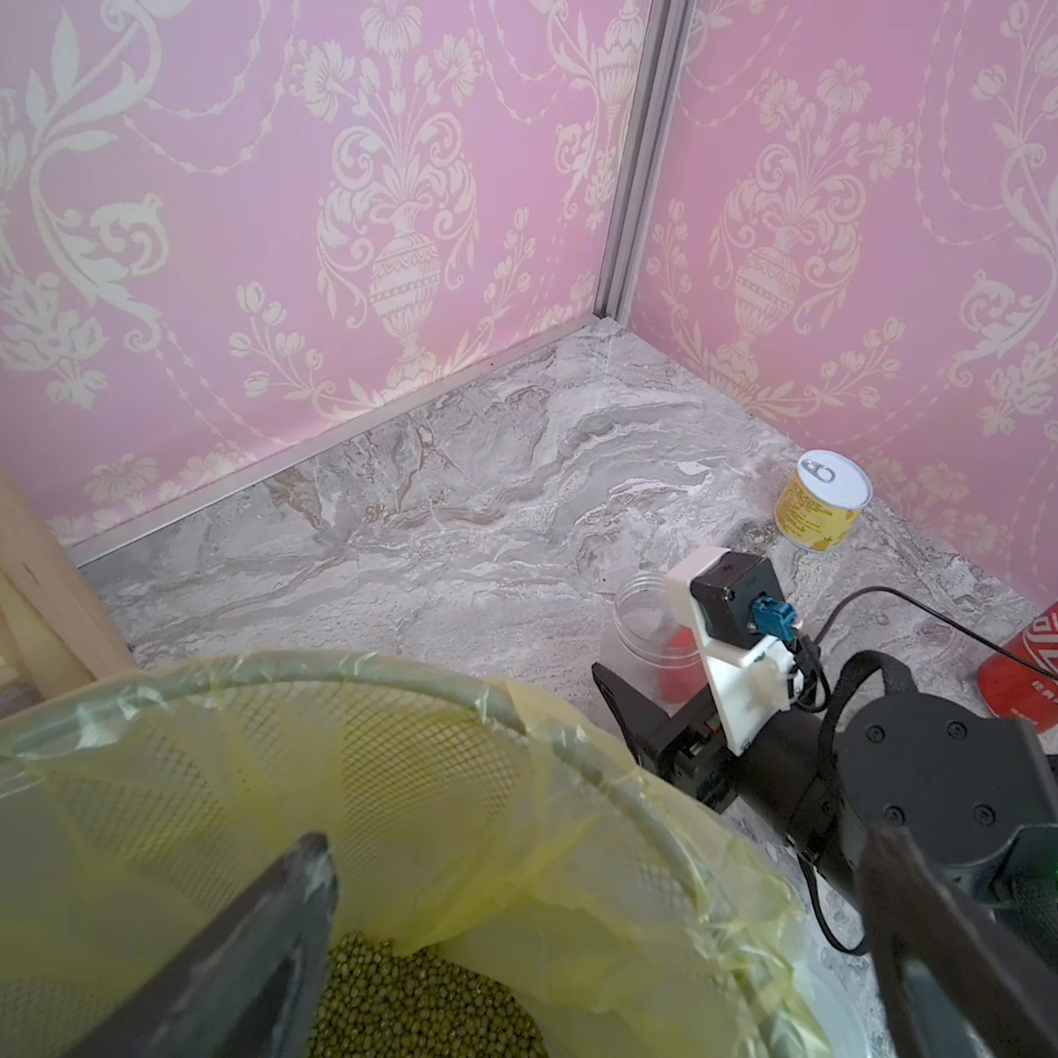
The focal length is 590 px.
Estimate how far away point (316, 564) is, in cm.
49.0
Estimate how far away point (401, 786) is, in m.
0.184
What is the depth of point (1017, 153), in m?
0.504
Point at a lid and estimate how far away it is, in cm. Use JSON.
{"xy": [831, 475], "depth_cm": 58.0}
